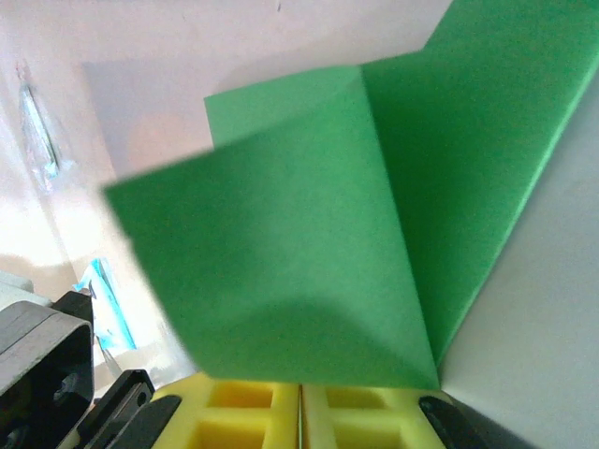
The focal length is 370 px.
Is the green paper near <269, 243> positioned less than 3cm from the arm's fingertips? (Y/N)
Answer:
N
